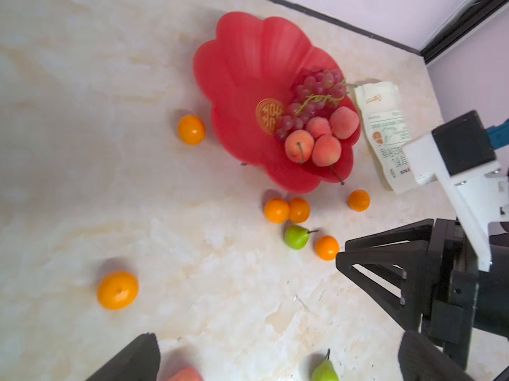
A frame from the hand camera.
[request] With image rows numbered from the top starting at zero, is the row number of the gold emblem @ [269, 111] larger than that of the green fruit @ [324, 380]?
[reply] no
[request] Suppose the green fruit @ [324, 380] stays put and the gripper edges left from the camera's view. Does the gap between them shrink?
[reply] no
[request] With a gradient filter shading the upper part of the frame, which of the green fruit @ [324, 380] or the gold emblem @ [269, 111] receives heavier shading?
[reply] the gold emblem
